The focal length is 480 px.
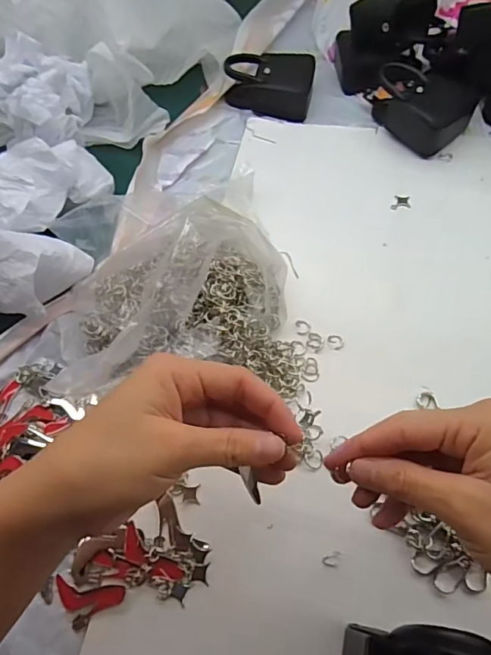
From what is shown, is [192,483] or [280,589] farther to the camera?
[192,483]

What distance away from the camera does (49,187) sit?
0.436m

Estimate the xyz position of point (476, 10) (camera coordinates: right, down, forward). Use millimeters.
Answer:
(225, -308, 465)

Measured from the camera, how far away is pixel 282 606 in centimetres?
28.6

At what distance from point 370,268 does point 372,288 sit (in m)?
0.021

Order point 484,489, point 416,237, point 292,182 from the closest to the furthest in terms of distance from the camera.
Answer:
point 484,489 < point 416,237 < point 292,182

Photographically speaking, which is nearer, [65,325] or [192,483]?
[192,483]

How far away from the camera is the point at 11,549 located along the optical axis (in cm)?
20.6

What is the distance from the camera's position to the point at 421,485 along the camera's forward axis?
0.216 metres

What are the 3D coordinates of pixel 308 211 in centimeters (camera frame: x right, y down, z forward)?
(6.0, -10.9, 45.2)

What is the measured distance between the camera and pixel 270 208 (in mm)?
453

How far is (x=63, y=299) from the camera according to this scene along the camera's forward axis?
409 millimetres

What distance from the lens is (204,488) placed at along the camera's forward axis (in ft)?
1.064

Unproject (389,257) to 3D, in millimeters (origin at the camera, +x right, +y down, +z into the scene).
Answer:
(126, -61, 420)

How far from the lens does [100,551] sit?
305 mm

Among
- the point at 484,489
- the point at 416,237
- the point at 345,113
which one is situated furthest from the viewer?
the point at 345,113

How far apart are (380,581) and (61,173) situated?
0.417 meters

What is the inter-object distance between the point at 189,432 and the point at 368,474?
91 millimetres

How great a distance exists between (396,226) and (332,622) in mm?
320

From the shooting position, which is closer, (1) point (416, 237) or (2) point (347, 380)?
(2) point (347, 380)

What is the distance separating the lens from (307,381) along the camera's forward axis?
360 mm

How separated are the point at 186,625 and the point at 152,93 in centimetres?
53.2

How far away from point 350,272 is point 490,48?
0.281 m
